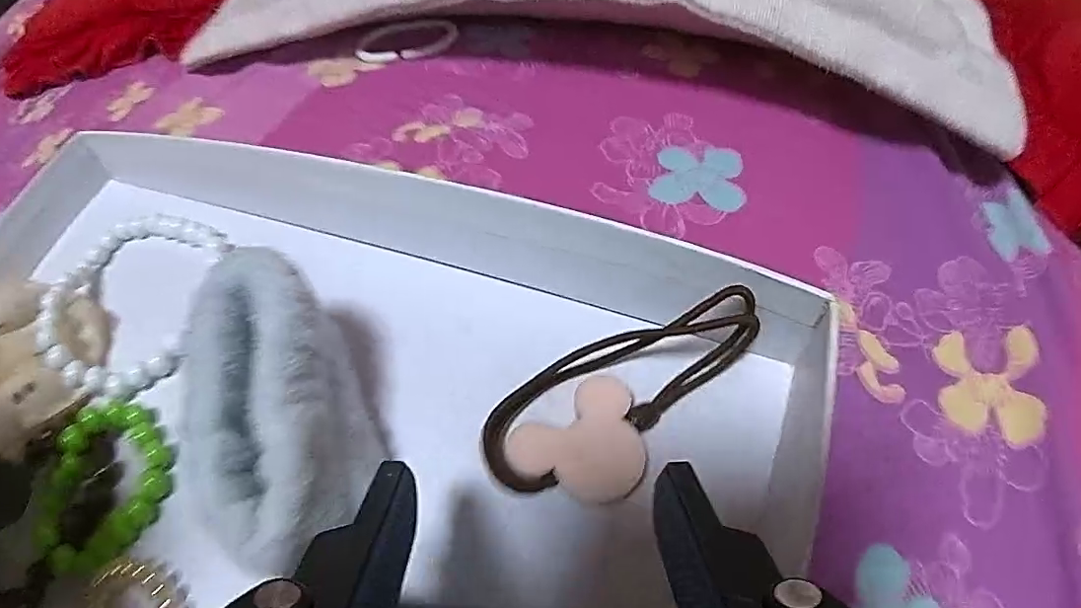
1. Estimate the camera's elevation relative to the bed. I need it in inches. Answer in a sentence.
The camera is at 6.0 in.
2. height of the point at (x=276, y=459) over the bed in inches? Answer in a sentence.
It's 1.7 in up.
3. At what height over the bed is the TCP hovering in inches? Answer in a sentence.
The tips are 1.0 in up.
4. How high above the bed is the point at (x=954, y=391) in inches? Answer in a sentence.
It's 0.0 in up.
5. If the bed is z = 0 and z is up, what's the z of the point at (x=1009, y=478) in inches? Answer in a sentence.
Its height is 0.0 in.
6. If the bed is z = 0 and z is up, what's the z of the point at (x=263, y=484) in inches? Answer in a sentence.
Its height is 1.7 in.
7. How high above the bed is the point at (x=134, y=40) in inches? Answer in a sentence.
It's 0.6 in up.
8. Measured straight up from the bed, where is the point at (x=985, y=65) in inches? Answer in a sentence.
Its height is 1.8 in.
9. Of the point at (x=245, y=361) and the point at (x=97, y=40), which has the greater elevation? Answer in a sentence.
It's the point at (x=245, y=361).
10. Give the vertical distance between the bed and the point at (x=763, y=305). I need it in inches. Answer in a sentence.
It's 0.9 in up.
